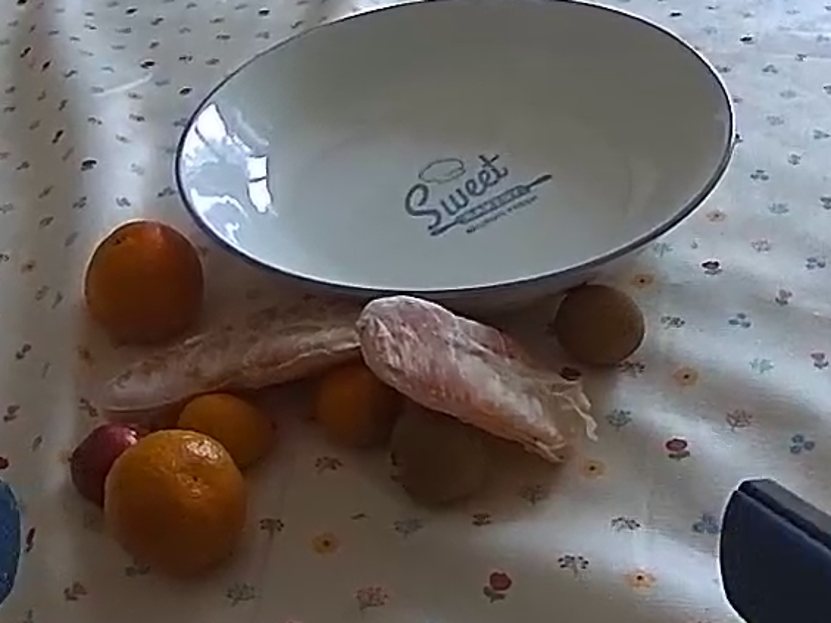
- gripper aperture needed for the kiwi?
- Approx. 0.030 meters
- How far away from the viewer does the kiwi sit?
- Approx. 0.304 meters
- distance camera the small red fruit
- Approx. 0.315 meters
